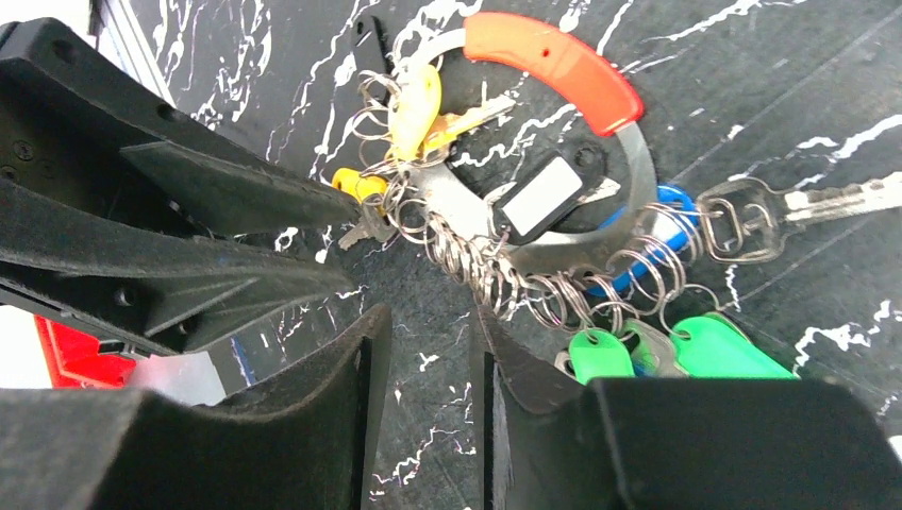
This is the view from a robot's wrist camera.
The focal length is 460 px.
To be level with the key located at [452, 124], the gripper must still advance 9 centimetres.
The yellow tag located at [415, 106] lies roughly 9 centimetres from the fingertips.
